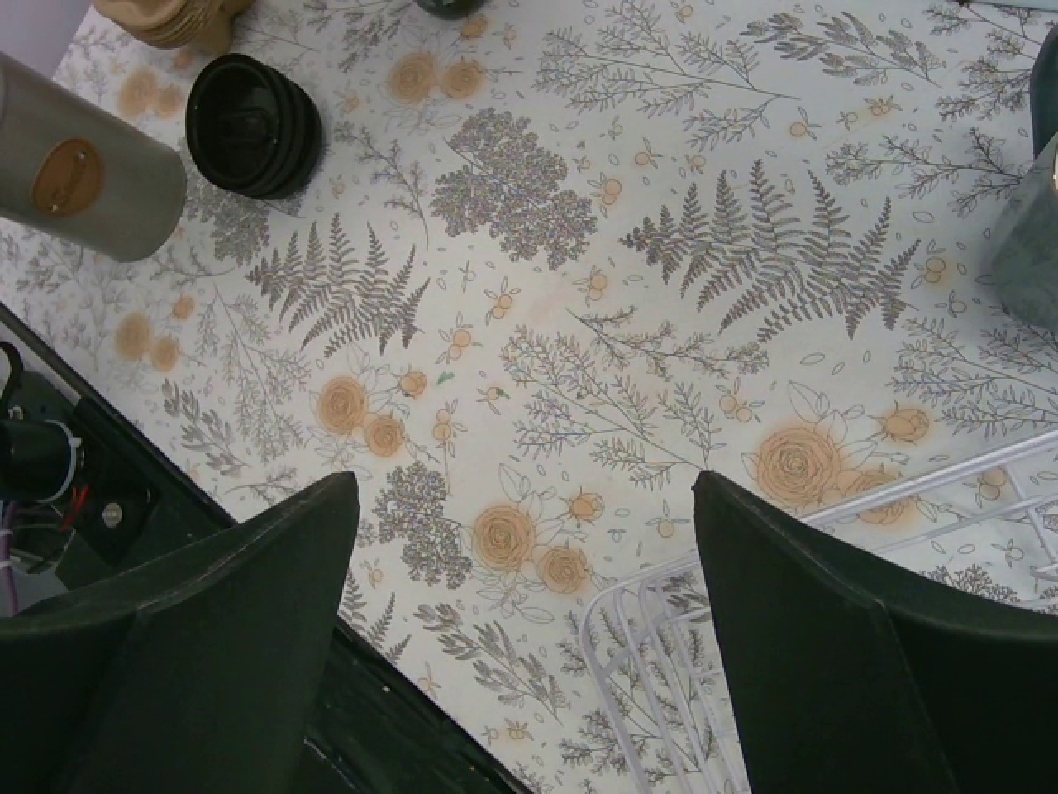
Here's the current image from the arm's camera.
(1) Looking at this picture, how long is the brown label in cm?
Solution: 5.5cm
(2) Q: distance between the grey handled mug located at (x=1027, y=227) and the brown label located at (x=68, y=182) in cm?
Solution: 55.5cm
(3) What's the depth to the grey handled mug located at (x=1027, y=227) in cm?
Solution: 25.6cm
